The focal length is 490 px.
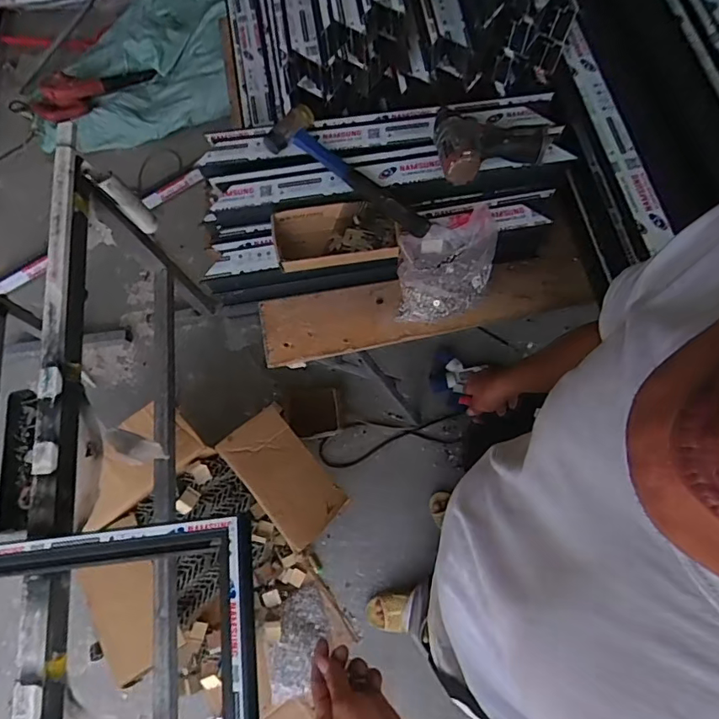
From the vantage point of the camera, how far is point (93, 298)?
61.44 inches

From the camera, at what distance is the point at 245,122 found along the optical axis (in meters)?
0.946

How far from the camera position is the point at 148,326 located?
1.588 meters

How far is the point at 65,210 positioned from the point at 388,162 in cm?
59.7

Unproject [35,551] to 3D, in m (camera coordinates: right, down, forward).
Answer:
(-0.444, 0.263, 0.678)

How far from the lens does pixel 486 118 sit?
29.24 inches

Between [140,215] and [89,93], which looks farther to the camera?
[89,93]

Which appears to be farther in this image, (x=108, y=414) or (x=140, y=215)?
(x=108, y=414)

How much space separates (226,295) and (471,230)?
0.420 metres

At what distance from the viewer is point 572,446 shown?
319mm

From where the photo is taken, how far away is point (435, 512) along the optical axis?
4.476 ft

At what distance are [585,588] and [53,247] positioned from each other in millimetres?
953

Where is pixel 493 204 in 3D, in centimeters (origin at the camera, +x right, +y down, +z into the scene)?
(21.3, -24.6, 78.3)

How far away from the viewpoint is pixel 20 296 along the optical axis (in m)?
1.559

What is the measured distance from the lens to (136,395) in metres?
1.559

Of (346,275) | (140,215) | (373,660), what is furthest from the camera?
(373,660)

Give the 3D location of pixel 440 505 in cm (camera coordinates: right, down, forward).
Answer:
(22.4, 40.3, 136.2)

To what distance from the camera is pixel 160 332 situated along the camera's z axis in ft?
4.461

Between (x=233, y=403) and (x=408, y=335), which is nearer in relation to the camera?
(x=408, y=335)

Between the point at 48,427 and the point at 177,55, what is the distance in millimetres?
1317

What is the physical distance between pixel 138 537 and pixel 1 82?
182.3 cm

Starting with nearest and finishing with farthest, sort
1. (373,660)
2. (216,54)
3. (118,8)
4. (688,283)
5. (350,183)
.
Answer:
(688,283)
(350,183)
(373,660)
(216,54)
(118,8)

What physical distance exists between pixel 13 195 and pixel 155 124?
0.548 meters
